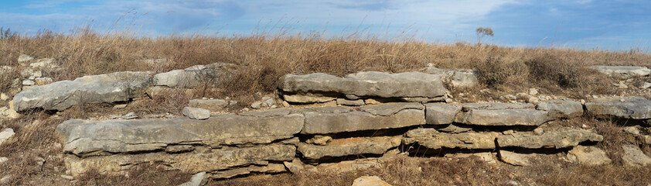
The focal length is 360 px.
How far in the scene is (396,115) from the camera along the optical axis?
5109mm

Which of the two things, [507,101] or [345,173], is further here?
[507,101]

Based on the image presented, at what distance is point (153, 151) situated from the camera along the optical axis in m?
4.33

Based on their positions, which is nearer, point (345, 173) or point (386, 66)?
point (345, 173)

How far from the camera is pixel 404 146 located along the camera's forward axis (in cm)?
542

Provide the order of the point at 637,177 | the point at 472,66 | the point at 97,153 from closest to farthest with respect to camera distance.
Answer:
the point at 97,153, the point at 637,177, the point at 472,66

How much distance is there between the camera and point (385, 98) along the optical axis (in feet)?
17.9

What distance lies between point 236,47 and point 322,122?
334 cm

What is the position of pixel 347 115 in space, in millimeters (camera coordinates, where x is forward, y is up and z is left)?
(4902, -314, -304)

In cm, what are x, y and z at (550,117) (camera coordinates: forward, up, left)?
(579, -40, -366)

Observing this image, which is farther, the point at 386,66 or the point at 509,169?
the point at 386,66

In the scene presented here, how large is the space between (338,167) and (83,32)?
587 centimetres

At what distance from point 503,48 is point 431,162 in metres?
7.10

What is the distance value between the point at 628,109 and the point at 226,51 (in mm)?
7036

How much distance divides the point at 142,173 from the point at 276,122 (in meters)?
1.69

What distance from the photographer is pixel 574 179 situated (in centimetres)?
481

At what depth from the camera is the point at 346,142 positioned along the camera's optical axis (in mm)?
5090

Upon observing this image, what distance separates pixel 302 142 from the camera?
5047 millimetres

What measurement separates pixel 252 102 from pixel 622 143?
6.03m

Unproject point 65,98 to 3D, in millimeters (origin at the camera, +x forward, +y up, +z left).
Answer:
(4883, -80, 3570)

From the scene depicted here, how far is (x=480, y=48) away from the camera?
369 inches

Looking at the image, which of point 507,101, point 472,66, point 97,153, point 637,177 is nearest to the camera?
point 97,153

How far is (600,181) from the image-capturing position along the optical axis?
4906 mm
